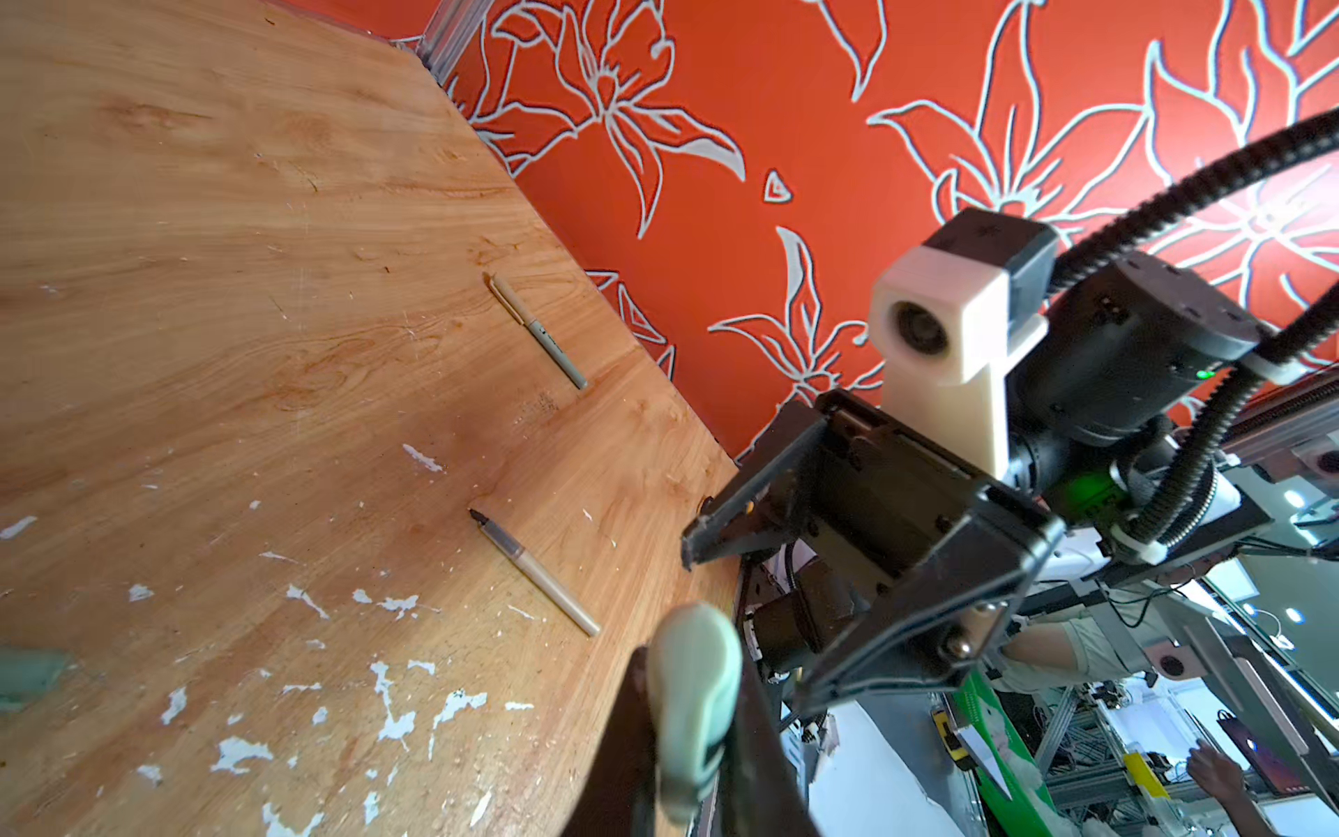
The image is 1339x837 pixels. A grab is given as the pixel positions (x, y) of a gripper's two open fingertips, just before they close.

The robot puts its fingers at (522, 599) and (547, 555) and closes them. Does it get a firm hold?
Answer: Yes

